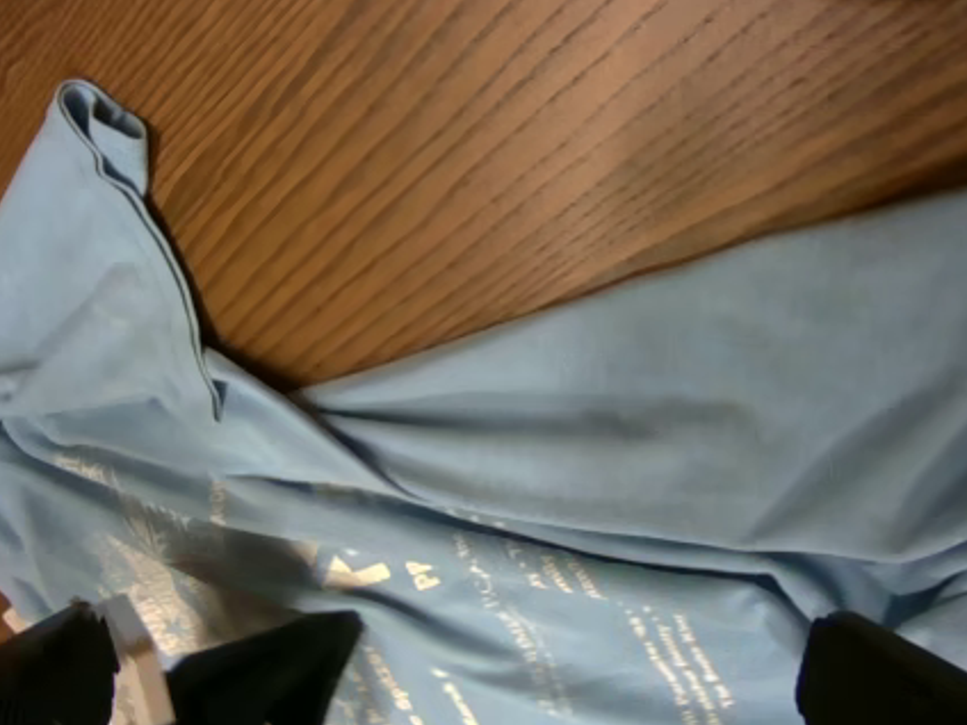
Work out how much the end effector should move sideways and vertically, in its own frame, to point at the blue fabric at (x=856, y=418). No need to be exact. Right 128mm; down 40mm.
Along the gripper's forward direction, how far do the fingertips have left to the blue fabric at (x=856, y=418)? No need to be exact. 140mm.
